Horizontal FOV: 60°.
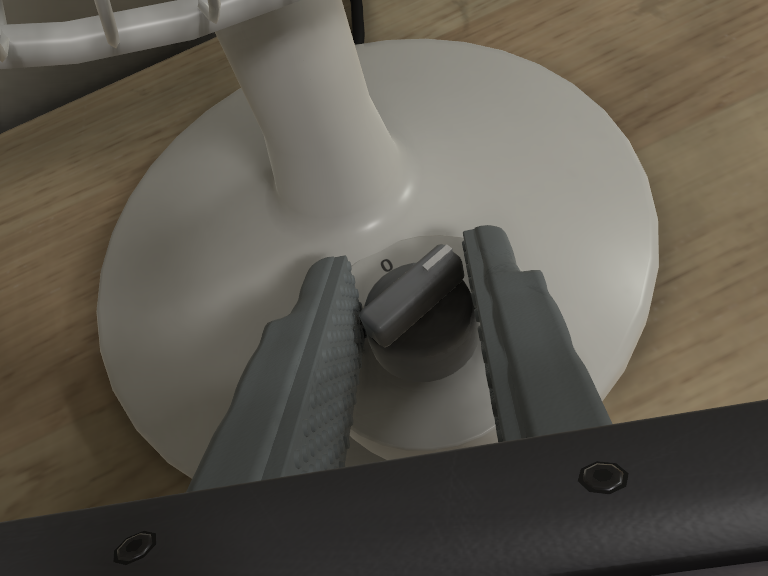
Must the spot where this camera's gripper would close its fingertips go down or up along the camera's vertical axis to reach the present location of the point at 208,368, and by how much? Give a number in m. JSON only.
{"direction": "down", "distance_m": 0.028}

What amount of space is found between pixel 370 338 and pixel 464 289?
29 millimetres

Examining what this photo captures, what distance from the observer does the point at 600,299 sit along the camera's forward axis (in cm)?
20.6

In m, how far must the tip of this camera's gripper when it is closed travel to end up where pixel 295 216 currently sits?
0.05

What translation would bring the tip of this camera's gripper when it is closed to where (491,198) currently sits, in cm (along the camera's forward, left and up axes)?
(3.4, -2.8, 2.8)

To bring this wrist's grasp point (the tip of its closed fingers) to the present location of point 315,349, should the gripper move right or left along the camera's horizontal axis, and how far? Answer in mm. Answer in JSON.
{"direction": "left", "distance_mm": 22}

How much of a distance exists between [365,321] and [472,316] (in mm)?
30

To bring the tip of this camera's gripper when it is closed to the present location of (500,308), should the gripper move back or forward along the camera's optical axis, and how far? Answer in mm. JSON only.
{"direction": "back", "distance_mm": 57}

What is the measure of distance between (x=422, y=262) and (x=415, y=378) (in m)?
0.03

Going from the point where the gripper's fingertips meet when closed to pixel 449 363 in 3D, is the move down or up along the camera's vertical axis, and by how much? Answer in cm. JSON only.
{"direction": "down", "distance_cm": 2.2}

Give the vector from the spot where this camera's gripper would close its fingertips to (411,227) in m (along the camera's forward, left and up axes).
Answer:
(0.026, -0.001, 0.018)

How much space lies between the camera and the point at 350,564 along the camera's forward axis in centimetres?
6.3

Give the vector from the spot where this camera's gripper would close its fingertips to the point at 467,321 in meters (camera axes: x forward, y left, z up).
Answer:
(-0.012, -0.014, -0.011)

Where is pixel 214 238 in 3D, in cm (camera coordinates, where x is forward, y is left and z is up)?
(23.3, 6.0, 1.7)

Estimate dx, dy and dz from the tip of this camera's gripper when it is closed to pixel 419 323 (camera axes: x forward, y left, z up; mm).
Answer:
(-10, -1, -11)

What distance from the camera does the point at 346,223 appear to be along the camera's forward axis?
0.688 ft

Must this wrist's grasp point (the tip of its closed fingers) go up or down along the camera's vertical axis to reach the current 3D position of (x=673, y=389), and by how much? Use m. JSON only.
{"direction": "down", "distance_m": 0.033}

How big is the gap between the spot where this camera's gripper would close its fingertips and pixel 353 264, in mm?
30

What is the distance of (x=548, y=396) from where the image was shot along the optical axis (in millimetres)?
98

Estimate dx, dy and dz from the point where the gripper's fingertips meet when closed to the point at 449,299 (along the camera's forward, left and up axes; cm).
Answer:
(-0.8, -0.9, -0.5)
